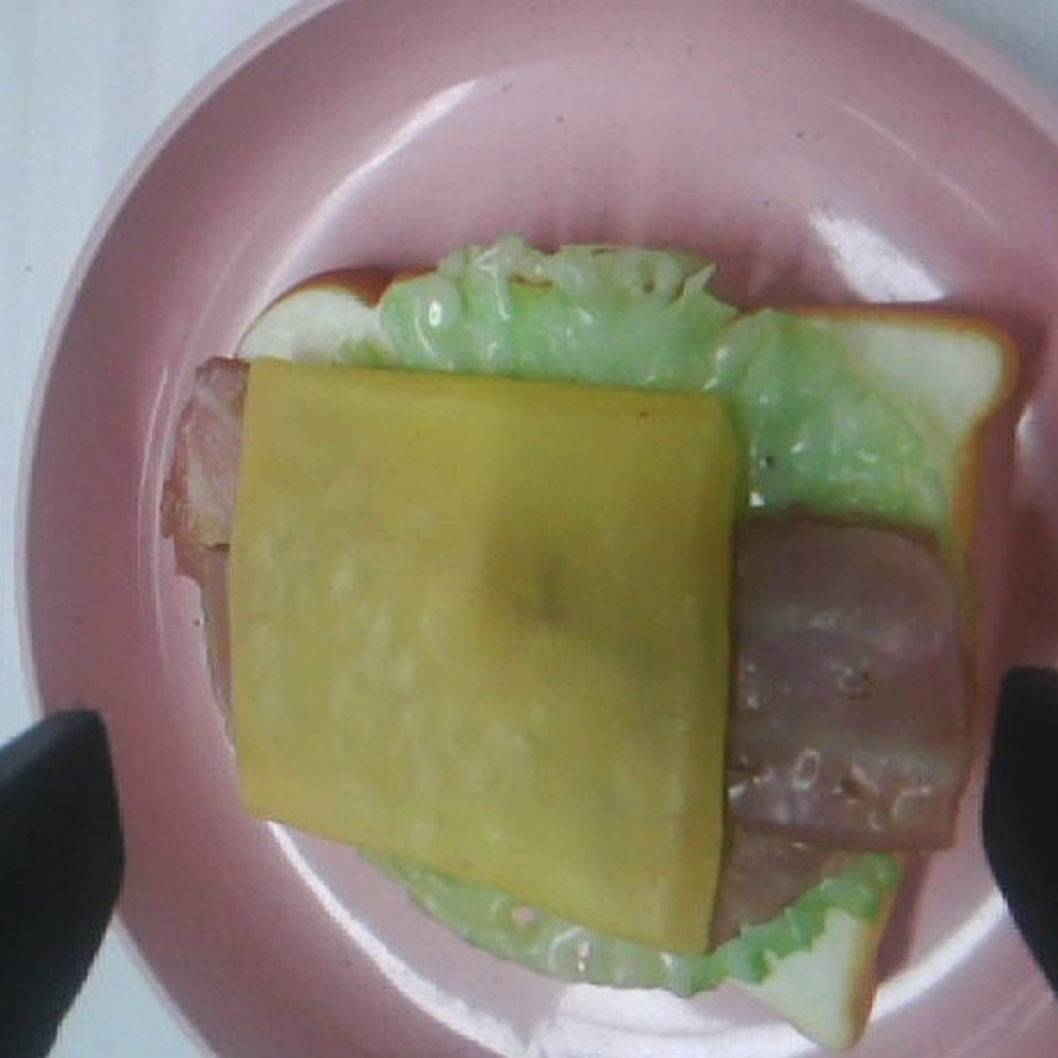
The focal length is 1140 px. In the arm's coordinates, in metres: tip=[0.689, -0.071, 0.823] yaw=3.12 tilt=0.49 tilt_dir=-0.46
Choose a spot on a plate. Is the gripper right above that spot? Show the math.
Plate: at (788, 125)
Spot straight below the gripper: (657, 657)
Error right in the image ~ 0.007 m
Error up in the image ~ 0.074 m
Image right, in the arm's axes = (cos(yaw), sin(yaw)) = (cos(3.12), sin(3.12)) = (-1.000, 0.022)
Image up, in the arm's axes = (-sin(yaw), cos(yaw)) = (-0.022, -1.000)
Move = error right * image right + error up * image up = 0.007 * (-1.000, 0.022) + 0.074 * (-0.022, -1.000) = (-0.009, -0.074) m
Target = tip + move = (0.689, -0.071) + (-0.009, -0.074) = (0.680, -0.145) m
Length of the move = sqrt((-0.009)**2 + (-0.074)**2) = 0.075 m
Lined up (within 0.02 m)? 0.075 >= 0.02, so no
